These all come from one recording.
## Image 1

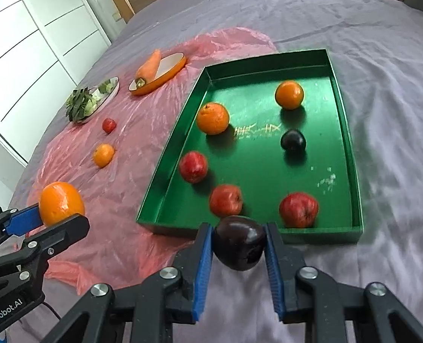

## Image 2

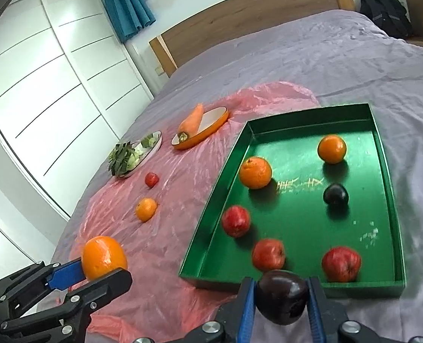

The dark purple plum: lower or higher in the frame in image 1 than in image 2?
Higher

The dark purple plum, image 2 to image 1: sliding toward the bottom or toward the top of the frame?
Toward the top

